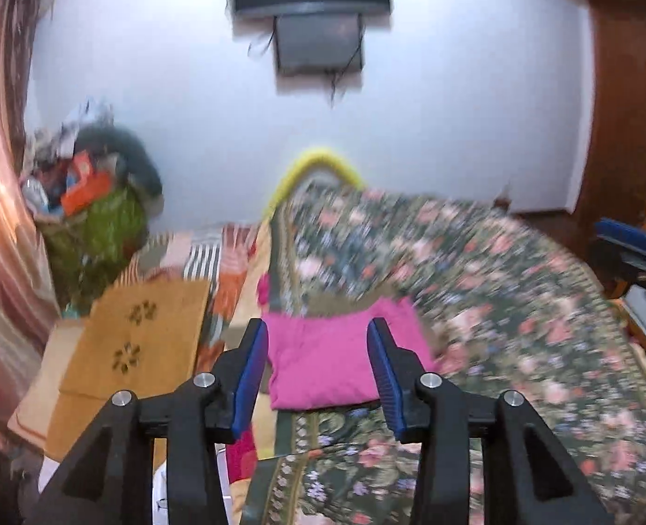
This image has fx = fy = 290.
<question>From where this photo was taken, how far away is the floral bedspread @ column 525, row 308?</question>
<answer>16.1 in</answer>
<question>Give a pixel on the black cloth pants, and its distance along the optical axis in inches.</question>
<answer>I can't tell, because I don't see any black cloth pants.</answer>
